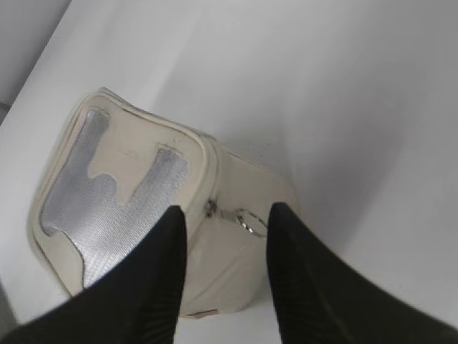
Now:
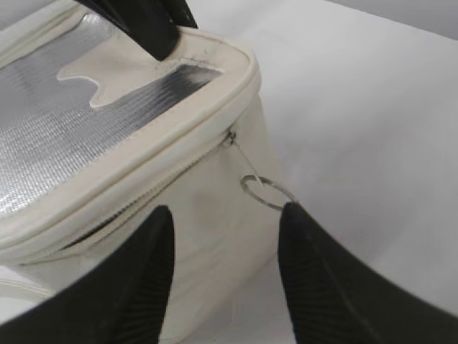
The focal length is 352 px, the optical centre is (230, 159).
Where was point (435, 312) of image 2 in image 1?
on the gripper
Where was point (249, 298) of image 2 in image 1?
hidden
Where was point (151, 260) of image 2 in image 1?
on the gripper
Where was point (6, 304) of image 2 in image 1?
hidden
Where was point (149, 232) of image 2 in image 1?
on the gripper
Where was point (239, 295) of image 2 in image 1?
hidden
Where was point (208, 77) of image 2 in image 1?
[185, 166]
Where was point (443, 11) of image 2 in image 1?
out of view
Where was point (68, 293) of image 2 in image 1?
on the gripper
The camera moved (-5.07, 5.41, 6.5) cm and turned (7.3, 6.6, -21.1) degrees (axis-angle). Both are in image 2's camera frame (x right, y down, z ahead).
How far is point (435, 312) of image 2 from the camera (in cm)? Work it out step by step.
Same point in image 1: it moves with the camera, so can't triangulate
Depth by eye ≈ 6.3 cm
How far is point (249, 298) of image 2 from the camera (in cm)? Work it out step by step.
Same point in image 1: hidden, so can't triangulate
Depth by eye ≈ 22.9 cm
